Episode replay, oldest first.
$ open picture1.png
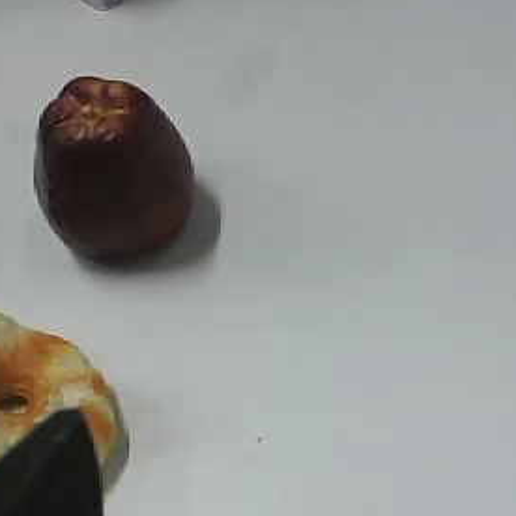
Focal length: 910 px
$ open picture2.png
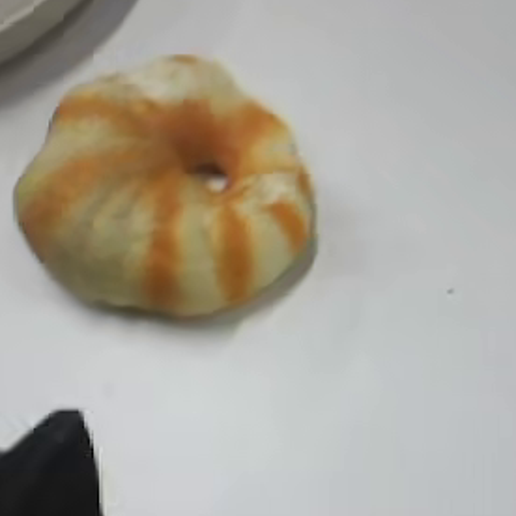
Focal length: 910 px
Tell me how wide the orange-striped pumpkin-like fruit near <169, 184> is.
To fit around the orange-striped pumpkin-like fruit near <169, 184>, the fingers should spread 4.1 inches.
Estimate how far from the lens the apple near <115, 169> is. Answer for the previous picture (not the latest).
Relative to the camera, the apple near <115, 169> sits at a depth of 15.1 inches.
